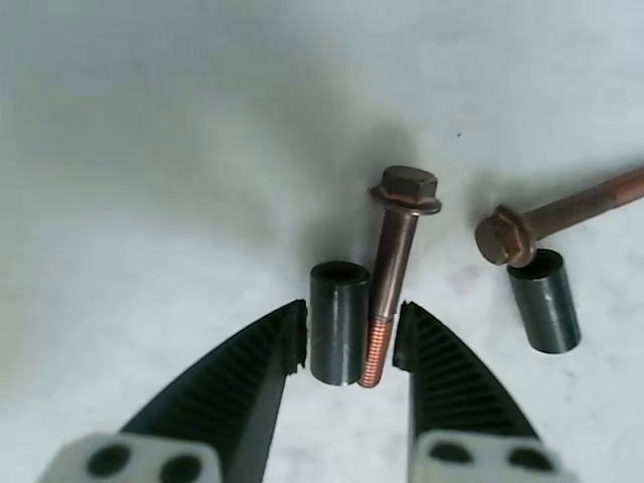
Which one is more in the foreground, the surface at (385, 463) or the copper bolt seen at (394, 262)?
copper bolt seen at (394, 262)
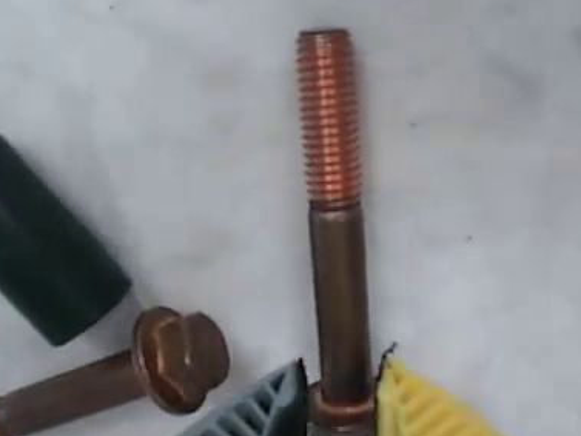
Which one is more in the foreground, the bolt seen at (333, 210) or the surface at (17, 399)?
bolt seen at (333, 210)
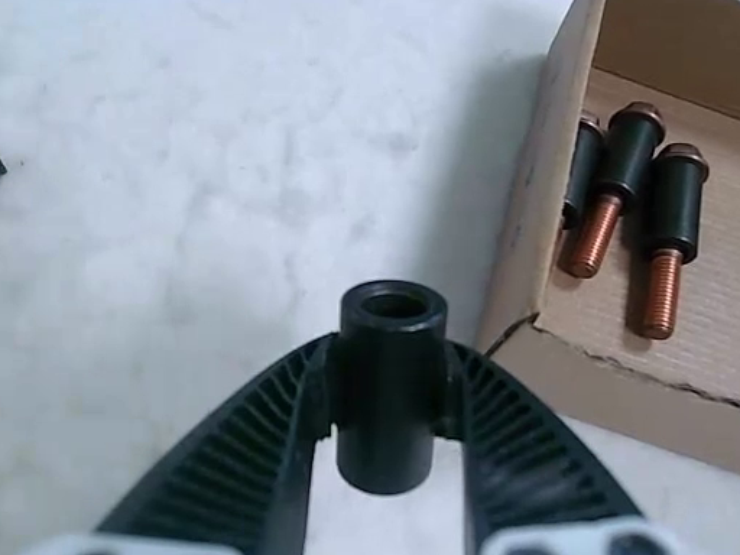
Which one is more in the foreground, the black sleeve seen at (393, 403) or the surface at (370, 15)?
black sleeve seen at (393, 403)
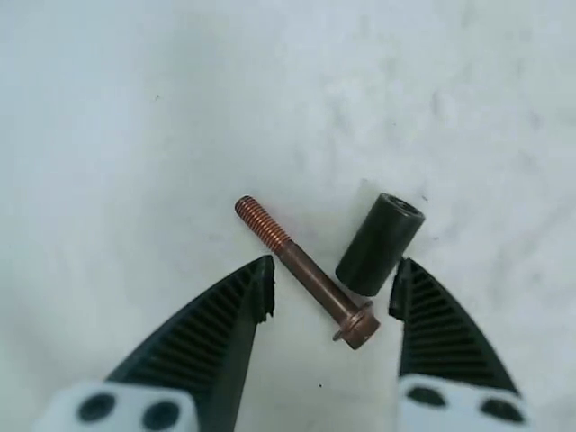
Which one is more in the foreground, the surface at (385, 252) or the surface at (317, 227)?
surface at (385, 252)
